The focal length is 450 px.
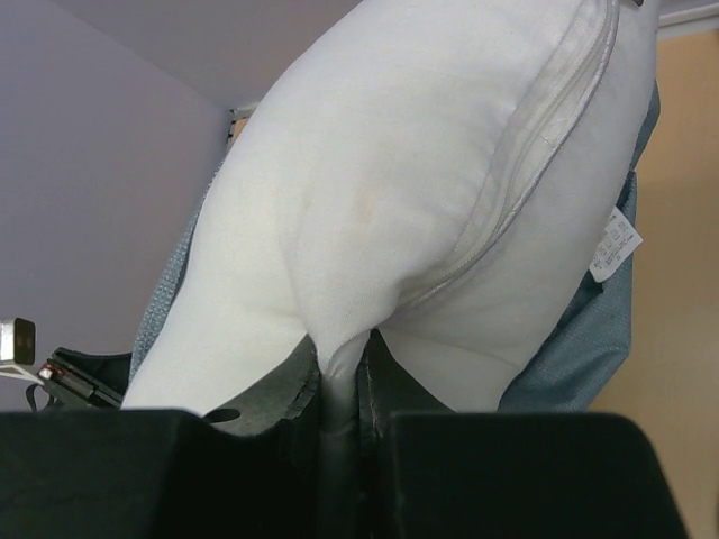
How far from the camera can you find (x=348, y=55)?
150mm

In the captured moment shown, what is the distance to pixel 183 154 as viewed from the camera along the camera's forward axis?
2.689 ft

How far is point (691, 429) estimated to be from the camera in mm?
393

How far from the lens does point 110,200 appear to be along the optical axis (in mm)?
724

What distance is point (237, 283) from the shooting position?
0.15 m

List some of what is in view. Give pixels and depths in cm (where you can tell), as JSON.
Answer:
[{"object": "tag", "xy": [615, 245]}, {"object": "pillow", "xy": [427, 191], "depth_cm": 12.3}]

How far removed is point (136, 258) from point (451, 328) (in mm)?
761

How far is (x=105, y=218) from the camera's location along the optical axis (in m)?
0.72

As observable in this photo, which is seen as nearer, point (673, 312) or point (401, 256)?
point (401, 256)

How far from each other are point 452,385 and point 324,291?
5.6 cm

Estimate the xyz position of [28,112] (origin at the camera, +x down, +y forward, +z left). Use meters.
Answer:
(-0.225, 0.618, 0.469)

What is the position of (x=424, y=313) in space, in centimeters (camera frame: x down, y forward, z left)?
(1.2, 13.2, -1.9)

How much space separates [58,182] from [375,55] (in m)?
0.69

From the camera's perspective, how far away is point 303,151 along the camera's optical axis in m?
0.14

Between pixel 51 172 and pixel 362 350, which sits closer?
pixel 362 350

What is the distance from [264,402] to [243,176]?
103 millimetres

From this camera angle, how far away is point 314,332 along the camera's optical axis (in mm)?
117

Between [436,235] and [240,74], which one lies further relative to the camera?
[240,74]
